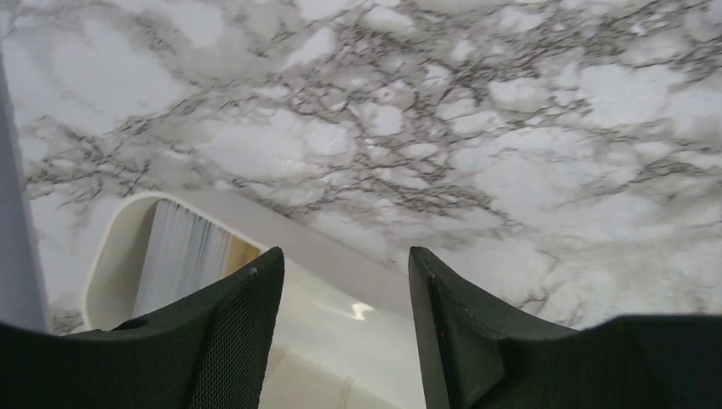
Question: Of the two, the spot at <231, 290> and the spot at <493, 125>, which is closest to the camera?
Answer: spot at <231, 290>

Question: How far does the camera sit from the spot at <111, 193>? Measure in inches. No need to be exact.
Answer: 11

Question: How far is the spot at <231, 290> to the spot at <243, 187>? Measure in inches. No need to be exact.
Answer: 7

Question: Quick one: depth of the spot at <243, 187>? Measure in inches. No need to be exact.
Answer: 11

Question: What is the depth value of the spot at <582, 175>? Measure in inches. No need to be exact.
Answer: 10

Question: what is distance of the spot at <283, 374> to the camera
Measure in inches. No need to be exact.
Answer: 10

